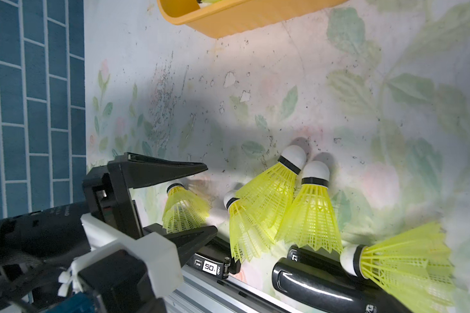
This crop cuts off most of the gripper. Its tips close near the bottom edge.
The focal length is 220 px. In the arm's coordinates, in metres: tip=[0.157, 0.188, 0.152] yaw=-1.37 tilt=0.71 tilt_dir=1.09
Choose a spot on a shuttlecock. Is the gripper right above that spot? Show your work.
Shuttlecock: at (308, 227)
Where the gripper would land: (341, 236)
Offset right in the image ~ -0.027 m
Offset up in the image ~ 0.007 m
Image right, in the arm's axes = (cos(yaw), sin(yaw)) = (cos(-1.37), sin(-1.37)) = (0.199, -0.980)
Image up, in the arm's axes = (-sin(yaw), cos(yaw)) = (0.980, 0.199)
Move = offset right * image right + offset up * image up = -0.027 * (0.199, -0.980) + 0.007 * (0.980, 0.199) = (0.001, 0.028) m
New position = tip + move = (0.157, 0.188) + (0.001, 0.028) = (0.158, 0.216) m
Length of the move = sqrt(0.001**2 + 0.028**2) = 0.028 m
Lined up (within 0.02 m)? 0.028 >= 0.02, so no
